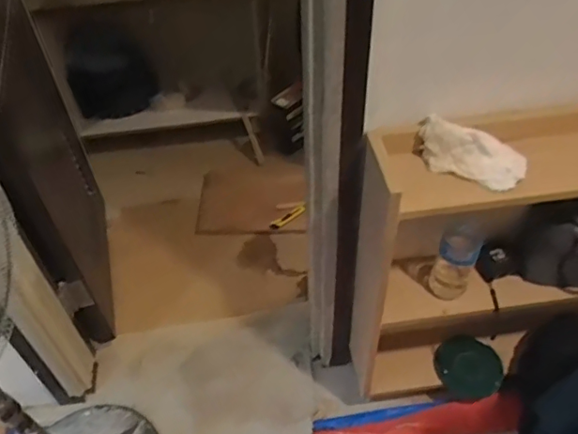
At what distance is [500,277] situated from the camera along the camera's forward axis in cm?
119.3

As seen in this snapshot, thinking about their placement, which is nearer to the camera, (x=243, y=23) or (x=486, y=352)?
(x=486, y=352)

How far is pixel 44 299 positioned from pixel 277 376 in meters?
0.628

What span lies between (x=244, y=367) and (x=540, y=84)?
1012 mm

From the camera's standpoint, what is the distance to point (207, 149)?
82.20 inches

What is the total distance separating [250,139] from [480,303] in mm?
1260

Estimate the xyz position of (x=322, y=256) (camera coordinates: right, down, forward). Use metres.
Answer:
(0.073, 0.087, 1.191)

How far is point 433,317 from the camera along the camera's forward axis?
117.0cm

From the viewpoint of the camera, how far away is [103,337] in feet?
4.987

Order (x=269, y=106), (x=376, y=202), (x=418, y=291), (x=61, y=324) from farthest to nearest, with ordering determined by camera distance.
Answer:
(x=269, y=106) → (x=61, y=324) → (x=418, y=291) → (x=376, y=202)

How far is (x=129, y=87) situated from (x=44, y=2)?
42.3cm

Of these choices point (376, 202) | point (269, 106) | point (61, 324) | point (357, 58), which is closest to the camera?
point (357, 58)

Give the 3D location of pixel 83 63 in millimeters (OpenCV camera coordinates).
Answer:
(-827, -616, 2195)

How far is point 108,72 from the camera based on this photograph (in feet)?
7.245

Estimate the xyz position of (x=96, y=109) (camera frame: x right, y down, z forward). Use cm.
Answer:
(-81.0, -45.1, 229.4)

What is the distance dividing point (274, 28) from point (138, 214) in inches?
34.02

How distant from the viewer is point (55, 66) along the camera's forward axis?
7.144ft

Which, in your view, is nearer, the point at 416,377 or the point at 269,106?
the point at 416,377

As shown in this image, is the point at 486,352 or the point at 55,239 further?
the point at 486,352

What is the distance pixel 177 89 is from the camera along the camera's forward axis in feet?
7.228

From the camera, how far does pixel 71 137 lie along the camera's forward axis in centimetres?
174.8

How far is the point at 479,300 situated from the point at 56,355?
997 millimetres

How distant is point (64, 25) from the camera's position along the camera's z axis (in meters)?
2.115
